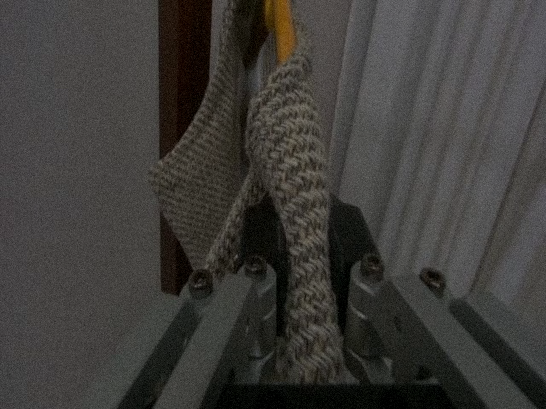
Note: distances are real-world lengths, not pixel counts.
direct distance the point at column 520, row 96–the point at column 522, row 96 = 2 millimeters
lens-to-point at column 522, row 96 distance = 390 millimeters
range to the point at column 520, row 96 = 390 millimeters
